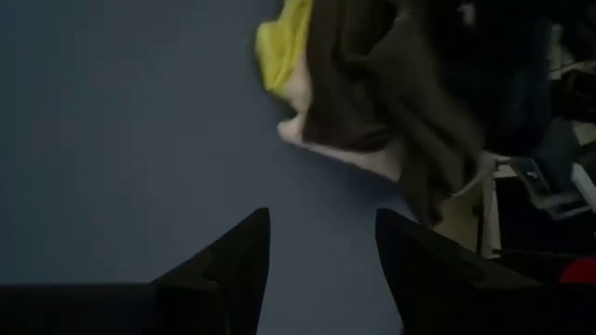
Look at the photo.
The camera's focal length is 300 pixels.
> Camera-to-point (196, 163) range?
0.252m.
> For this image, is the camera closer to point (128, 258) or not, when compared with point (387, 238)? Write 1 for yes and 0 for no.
0
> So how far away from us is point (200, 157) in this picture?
0.255m.
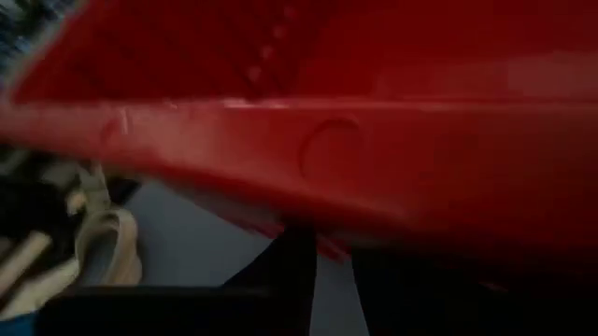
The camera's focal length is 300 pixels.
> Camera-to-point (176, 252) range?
0.387m.
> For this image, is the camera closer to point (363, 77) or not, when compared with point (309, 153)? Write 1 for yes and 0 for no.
0
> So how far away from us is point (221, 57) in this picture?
0.244m.
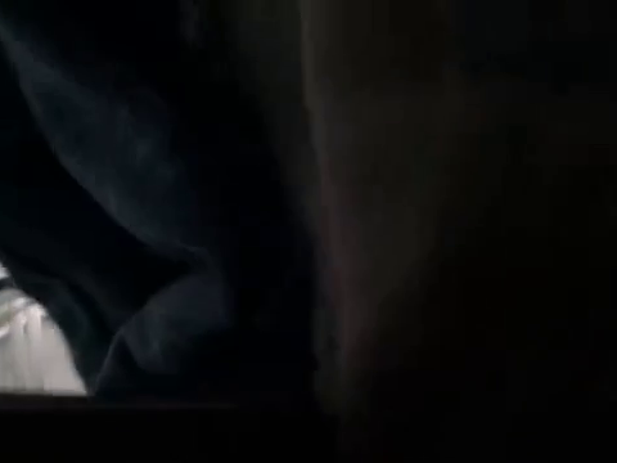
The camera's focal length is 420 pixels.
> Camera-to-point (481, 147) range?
0.058m.
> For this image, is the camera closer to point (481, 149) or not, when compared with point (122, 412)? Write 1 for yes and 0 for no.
0
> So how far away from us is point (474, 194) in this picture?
0.059m.
